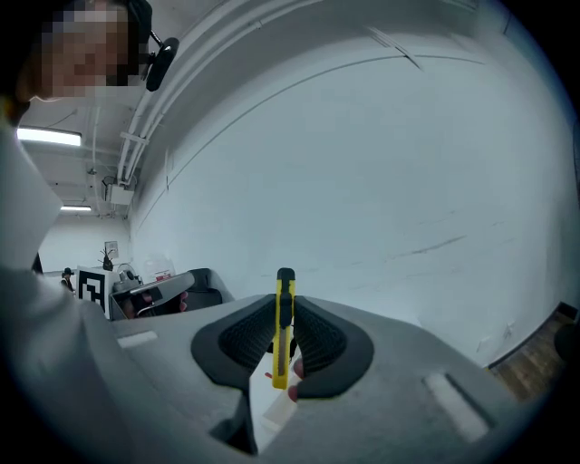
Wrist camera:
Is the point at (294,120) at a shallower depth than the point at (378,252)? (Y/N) N.
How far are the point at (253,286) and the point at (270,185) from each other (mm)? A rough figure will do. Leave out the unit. 584
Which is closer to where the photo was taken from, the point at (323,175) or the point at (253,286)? point at (323,175)
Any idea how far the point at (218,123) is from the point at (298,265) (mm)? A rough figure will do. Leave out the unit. 1144
